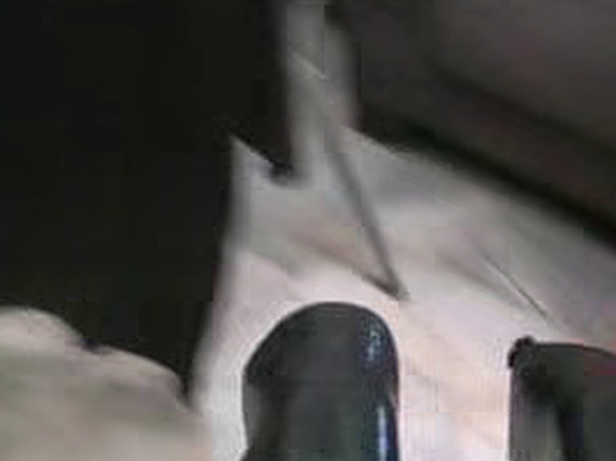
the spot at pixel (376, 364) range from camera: 3.3 inches.
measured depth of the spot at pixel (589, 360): 3.3 inches.
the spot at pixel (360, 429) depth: 2.8 inches.
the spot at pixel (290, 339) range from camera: 3.6 inches.
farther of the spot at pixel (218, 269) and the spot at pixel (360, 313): The spot at pixel (218, 269).
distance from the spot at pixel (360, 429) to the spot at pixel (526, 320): 50.5 inches.
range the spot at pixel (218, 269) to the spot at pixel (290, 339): 33.6 inches.
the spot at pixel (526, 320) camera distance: 51.7 inches.
